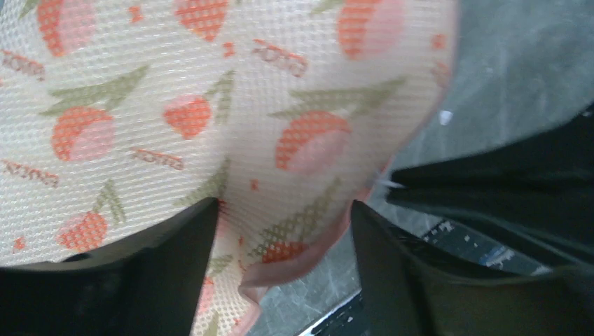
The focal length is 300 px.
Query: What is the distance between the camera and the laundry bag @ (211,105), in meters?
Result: 0.135
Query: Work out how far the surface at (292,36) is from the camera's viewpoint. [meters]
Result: 0.117
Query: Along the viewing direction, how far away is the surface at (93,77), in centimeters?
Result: 13.0
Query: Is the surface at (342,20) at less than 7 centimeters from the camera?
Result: No
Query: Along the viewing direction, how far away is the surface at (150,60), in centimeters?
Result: 12.9
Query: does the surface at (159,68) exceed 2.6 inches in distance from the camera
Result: Yes
